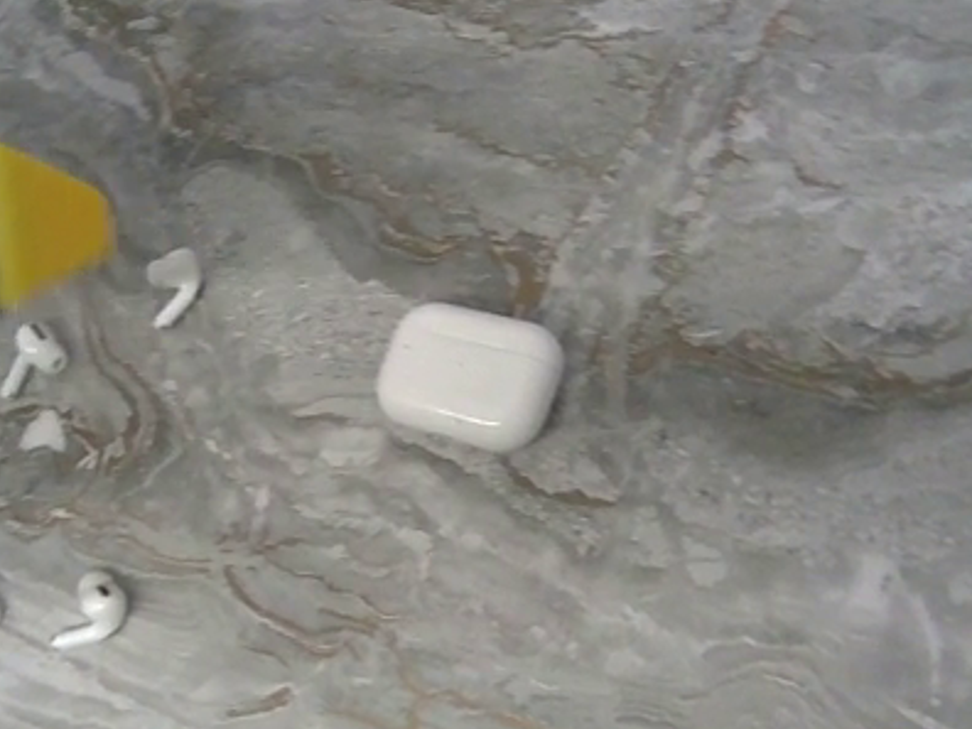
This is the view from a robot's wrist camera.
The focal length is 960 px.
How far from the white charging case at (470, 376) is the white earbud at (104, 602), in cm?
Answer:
14.9
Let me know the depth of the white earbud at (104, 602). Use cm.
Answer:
33.4
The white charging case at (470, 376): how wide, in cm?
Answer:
5.8
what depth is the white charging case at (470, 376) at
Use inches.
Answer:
12.2
